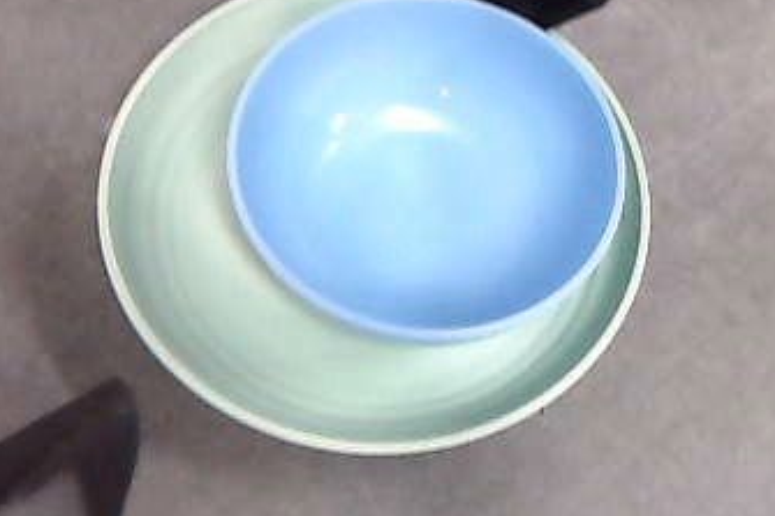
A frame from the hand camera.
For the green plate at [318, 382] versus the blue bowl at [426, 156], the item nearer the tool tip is the green plate.
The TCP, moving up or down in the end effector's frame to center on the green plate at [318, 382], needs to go 11.5 cm down.
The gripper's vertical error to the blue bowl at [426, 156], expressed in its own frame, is 7.3 cm down.
